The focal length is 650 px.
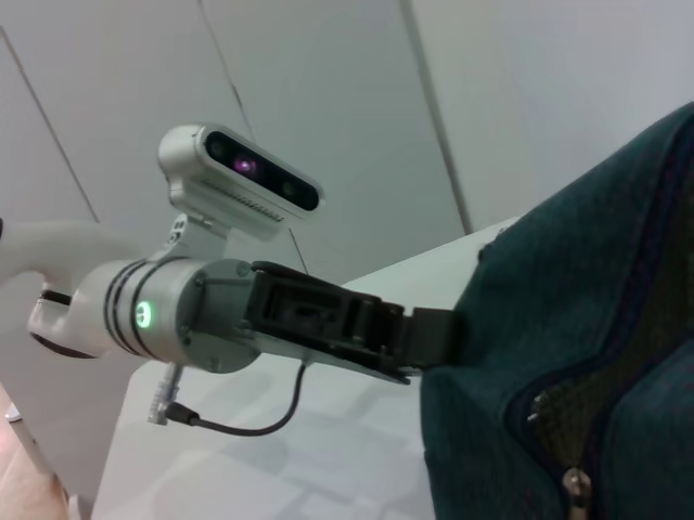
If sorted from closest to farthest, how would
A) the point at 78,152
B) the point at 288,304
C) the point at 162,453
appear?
the point at 288,304 < the point at 162,453 < the point at 78,152

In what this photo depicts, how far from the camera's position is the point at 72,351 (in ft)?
1.25

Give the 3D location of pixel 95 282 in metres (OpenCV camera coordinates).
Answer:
(-0.140, 0.011, 0.357)

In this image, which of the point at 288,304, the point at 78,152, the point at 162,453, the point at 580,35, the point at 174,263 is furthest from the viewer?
the point at 78,152

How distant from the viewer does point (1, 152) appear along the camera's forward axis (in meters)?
1.02

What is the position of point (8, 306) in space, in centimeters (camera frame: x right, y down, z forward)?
(-61.1, 7.8, 117.0)

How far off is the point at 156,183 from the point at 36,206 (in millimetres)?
188

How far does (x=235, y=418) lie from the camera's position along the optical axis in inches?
19.57

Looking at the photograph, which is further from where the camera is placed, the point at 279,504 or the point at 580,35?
the point at 580,35

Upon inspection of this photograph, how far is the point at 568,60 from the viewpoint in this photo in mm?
706

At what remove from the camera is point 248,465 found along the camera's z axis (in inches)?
17.26

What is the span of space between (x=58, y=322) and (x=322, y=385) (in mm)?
201

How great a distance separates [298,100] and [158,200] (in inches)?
11.39

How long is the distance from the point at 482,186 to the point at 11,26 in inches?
30.26

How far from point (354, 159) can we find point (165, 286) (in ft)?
2.91

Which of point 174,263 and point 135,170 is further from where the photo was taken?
point 135,170

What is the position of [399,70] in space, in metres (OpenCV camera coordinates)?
(0.078, -0.330, 1.138)

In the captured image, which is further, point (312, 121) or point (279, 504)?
point (312, 121)

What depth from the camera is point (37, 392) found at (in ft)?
4.11

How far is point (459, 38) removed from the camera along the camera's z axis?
0.95 metres

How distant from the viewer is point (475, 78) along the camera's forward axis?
957 mm

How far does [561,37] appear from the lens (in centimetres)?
70.0

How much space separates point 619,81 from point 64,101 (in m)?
0.80
